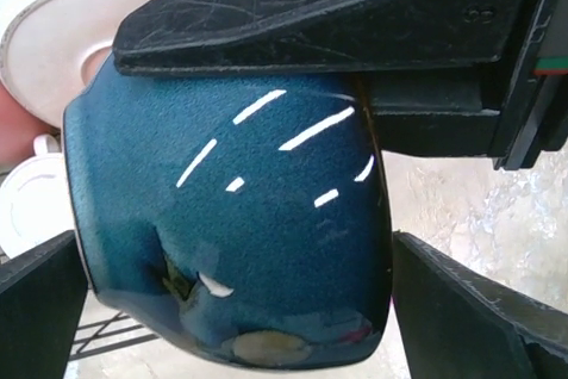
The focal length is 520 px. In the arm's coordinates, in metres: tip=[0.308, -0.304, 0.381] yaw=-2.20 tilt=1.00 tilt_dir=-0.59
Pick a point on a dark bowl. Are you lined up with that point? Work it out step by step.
Dark bowl: pixel (229, 223)
Spot straight below the gripper: (238, 238)
Offset right in the image: about 0.003 m
Offset up in the image: about 0.003 m
Image right, in the arm's axes = (cos(yaw), sin(yaw)) = (cos(-2.20), sin(-2.20)) = (-0.589, -0.808)
Image up, in the arm's axes = (-sin(yaw), cos(yaw)) = (0.808, -0.589)
Move = offset right * image right + offset up * image up = 0.003 * (-0.589, -0.808) + 0.003 * (0.808, -0.589) = (0.001, -0.004) m
Goal = tip + move = (0.308, -0.304) + (0.001, -0.004) = (0.309, -0.308) m
Length of the move = sqrt(0.001^2 + (-0.004)^2) = 0.004 m
Lined up (within 0.02 m)? 0.004 < 0.02, so yes
